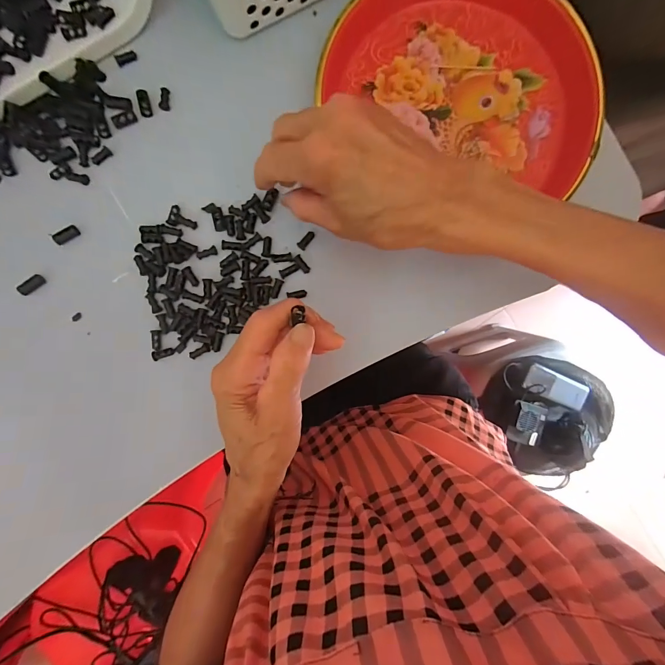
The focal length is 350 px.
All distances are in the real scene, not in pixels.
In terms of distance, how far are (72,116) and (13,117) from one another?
39 mm

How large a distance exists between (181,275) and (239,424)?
0.140 metres

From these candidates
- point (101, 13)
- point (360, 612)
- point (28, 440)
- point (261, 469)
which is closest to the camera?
point (360, 612)

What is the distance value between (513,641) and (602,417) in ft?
2.473

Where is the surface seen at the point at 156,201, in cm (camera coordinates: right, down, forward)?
(-14.2, -10.6, 27.9)

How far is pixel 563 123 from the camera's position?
0.291m

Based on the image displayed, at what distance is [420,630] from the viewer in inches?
6.15

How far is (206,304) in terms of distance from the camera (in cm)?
28.1

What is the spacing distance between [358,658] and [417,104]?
0.367m

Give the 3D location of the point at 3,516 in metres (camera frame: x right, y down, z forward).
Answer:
(-0.416, 0.232, 0.438)

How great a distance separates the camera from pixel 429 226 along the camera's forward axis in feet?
0.614

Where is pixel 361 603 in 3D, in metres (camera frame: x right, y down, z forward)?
(0.015, 0.139, 0.178)

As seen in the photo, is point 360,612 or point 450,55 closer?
point 360,612

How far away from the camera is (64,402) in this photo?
502 mm

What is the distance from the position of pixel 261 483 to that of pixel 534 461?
66.6 cm

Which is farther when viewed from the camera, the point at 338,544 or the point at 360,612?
the point at 338,544

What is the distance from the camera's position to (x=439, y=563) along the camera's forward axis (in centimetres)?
20.4

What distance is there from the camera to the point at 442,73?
0.288 meters

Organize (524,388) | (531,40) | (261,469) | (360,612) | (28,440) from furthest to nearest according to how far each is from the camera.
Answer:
(524,388)
(28,440)
(531,40)
(261,469)
(360,612)

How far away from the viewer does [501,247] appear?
188 mm

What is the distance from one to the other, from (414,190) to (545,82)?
0.224 meters

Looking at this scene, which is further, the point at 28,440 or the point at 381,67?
the point at 28,440

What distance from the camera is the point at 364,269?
0.305 m
